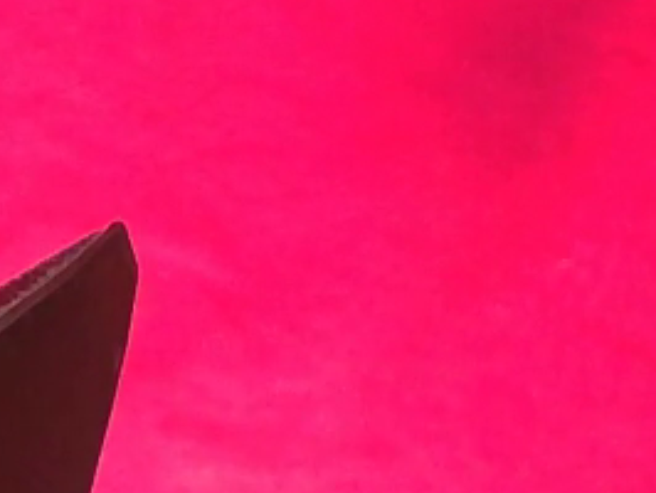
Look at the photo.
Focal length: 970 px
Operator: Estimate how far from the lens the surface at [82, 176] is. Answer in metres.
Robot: approx. 0.225 m
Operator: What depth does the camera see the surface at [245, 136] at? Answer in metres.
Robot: approx. 0.207 m
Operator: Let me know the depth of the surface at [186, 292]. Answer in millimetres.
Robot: approx. 230 mm
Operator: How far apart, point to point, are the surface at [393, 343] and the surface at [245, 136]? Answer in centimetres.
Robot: approx. 5.6 cm
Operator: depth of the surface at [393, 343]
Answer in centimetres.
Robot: approx. 21.8 cm
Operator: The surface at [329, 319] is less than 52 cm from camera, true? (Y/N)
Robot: Y
